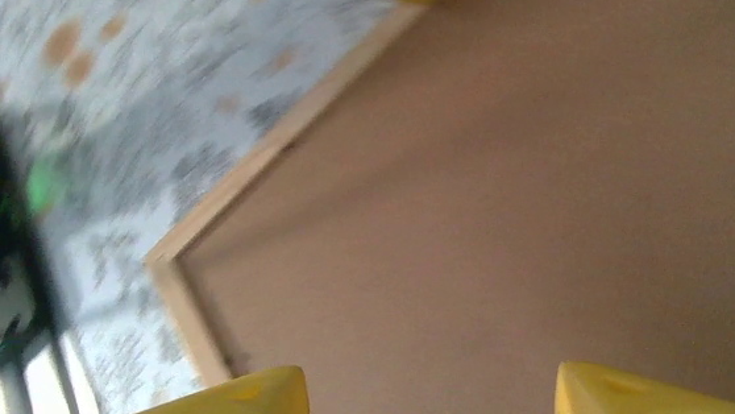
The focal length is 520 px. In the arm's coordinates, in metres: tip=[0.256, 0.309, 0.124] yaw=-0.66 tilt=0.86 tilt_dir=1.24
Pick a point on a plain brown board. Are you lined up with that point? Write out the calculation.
Plain brown board: at (586, 166)
Going straight down, the gripper lands at: (532, 385)
Error right in the image: about 0.029 m
Error up in the image: about 0.082 m
Image right, in the arm's axes = (cos(yaw), sin(yaw)) = (cos(-0.66), sin(-0.66)) = (0.790, -0.613)
Image up, in the arm's axes = (-sin(yaw), cos(yaw)) = (0.613, 0.790)
Move = error right * image right + error up * image up = 0.029 * (0.790, -0.613) + 0.082 * (0.613, 0.790) = (0.073, 0.047) m
New position = tip + move = (0.256, 0.309) + (0.073, 0.047) = (0.329, 0.356) m
Length of the move = sqrt(0.073^2 + 0.047^2) = 0.087 m
Lined up (within 0.02 m)? 0.087 >= 0.02, so no
